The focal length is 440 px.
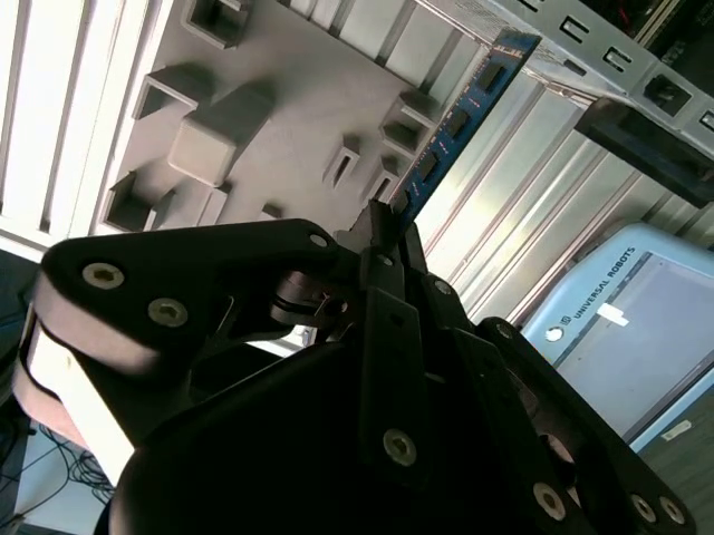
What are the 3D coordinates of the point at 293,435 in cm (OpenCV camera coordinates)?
(-1.0, 2.7, 6.8)

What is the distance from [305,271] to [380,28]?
0.870 feet

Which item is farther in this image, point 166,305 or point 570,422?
point 570,422

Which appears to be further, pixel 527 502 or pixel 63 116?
pixel 63 116

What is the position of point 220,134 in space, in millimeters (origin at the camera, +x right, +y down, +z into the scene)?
(-65, -63, 213)

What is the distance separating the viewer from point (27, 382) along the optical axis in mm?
84

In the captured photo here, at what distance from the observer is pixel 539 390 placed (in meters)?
0.109

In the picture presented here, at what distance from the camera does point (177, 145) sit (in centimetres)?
21.3

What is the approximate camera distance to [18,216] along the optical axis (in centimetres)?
38.9

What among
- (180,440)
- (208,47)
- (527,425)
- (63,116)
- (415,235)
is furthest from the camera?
(63,116)

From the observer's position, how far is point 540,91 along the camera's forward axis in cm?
33.5

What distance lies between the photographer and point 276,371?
0.079 metres

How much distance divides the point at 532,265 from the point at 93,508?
1963 mm

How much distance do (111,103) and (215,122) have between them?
0.569 ft

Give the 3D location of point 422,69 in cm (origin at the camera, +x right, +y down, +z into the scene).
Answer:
(5.0, -14.5, 32.8)

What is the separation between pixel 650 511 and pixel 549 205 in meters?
0.337

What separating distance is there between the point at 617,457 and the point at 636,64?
0.154 metres

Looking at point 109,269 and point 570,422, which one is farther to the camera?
point 570,422

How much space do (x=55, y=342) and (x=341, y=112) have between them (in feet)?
0.983

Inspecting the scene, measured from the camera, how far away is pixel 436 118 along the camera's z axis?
32.3 cm

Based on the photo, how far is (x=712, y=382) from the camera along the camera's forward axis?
48.0cm

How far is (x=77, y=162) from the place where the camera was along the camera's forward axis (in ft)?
1.191

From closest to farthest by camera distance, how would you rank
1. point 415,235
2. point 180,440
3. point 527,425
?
point 180,440 → point 527,425 → point 415,235
